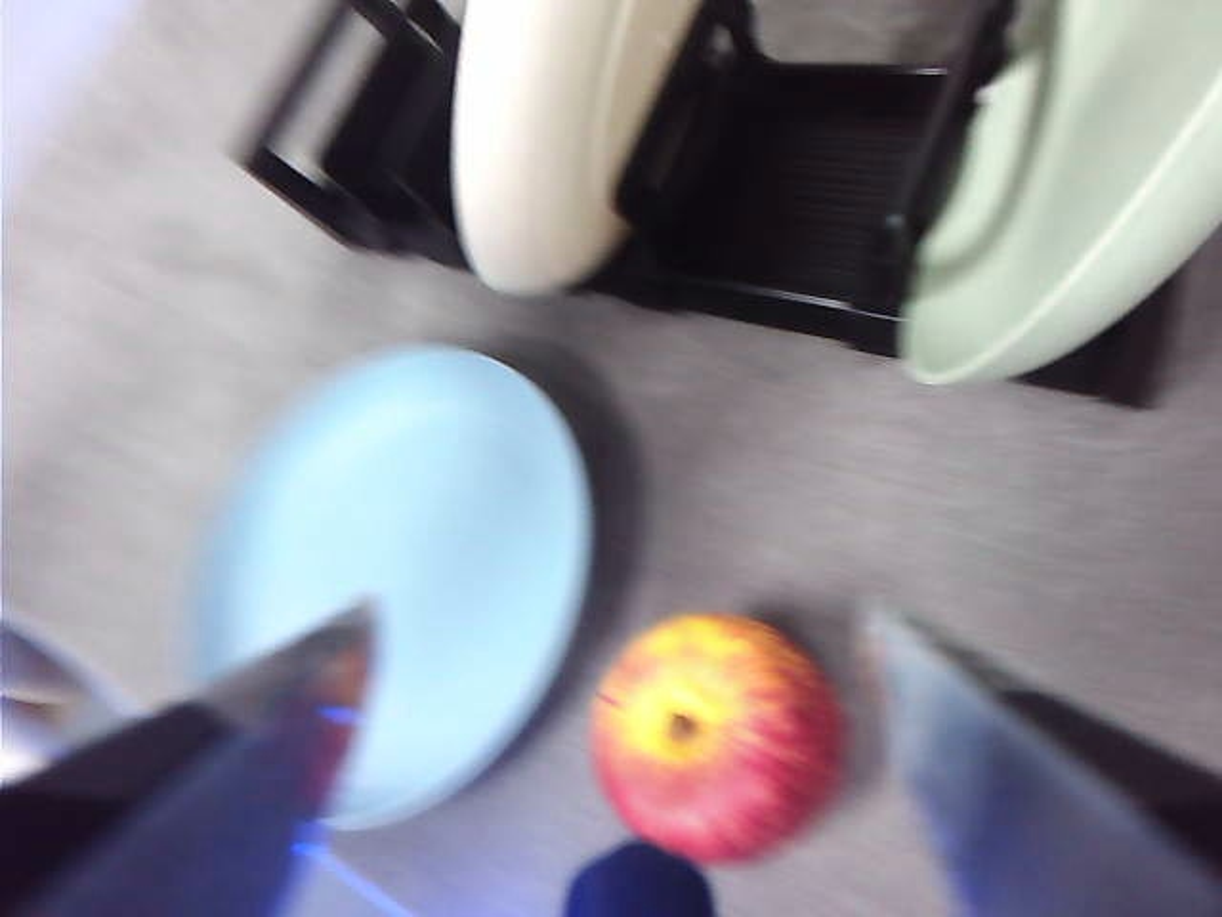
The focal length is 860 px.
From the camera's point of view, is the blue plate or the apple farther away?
The blue plate lies farther out.
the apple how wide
I'd say 77 mm.
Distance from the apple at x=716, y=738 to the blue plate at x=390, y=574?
Around 193 mm, point to point.
